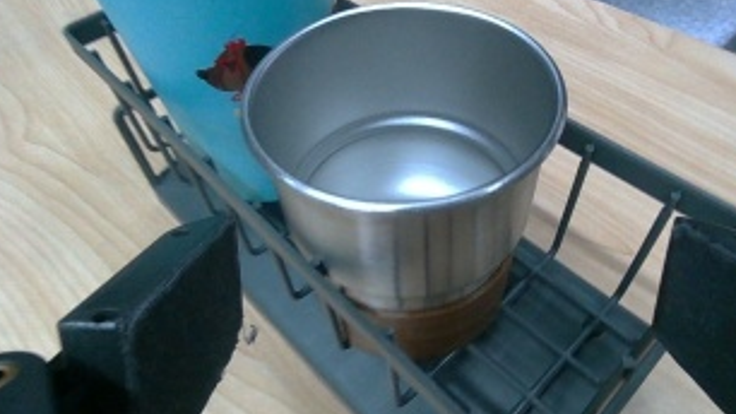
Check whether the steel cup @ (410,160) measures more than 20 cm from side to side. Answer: No
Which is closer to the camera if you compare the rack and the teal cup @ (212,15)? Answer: teal cup
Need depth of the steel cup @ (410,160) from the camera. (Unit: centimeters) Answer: 16.4
